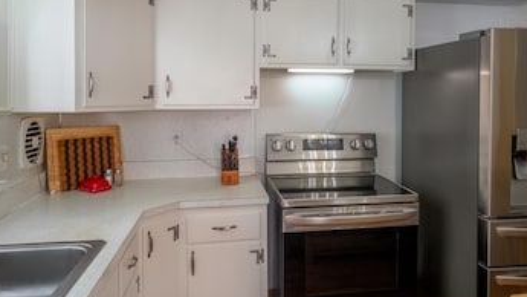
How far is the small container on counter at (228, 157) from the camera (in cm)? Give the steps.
Edges: (229, 137), (231, 185)
Real span ≈ 29.8 cm
Span in pixels = √((231 - 229)² + (185 - 137)²) = 48 px
Focal length ≈ 400 px
Depth = focal length · real span / span in pixels = 400 · 29.8 / 48 = 248.3 cm
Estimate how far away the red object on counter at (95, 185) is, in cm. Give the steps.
Edges: (78, 185), (112, 185)
Real span ≈ 18.0 cm
Span in pixels = 112 - 78 = 34 px
Depth = focal length · real span / span in pixels = 400 · 18.0 / 34 = 211.8 cm
